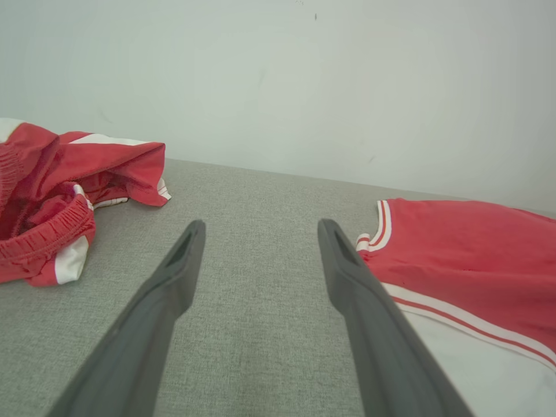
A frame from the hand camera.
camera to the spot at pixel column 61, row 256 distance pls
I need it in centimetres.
It's about 19.2 cm away.
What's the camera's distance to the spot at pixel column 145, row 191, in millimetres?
I'd say 289 mm.
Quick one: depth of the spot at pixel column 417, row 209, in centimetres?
About 35.4 cm from the camera.
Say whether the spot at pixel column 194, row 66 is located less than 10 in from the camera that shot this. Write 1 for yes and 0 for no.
0
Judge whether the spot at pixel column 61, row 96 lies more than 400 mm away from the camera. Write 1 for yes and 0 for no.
1
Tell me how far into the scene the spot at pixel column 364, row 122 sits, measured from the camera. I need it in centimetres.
Roughly 59.7 cm.
